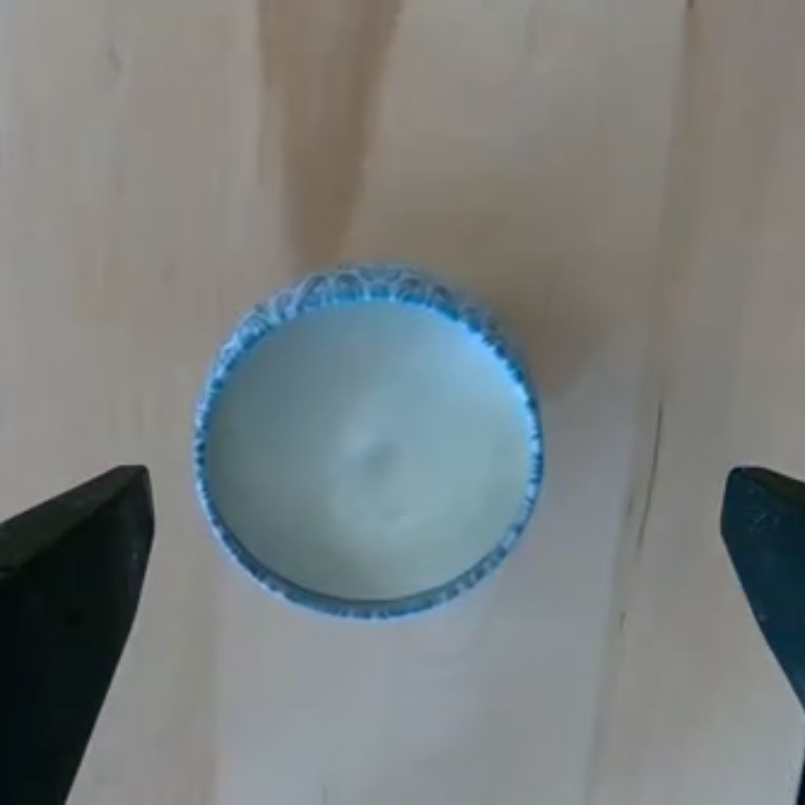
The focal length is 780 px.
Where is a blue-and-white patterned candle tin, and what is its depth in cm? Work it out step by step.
Pixel: (369, 439)
Edge pixels: (194, 442), (541, 442)
Span in pixels = 541 - 194 = 347 px
Physical span ~ 5.9 cm
Depth = focal length * physical span / span in pixels = 780 * 5.9 / 347 = 13.3 cm
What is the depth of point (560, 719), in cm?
18.0
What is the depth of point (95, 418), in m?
0.166
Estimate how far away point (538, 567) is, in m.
0.172
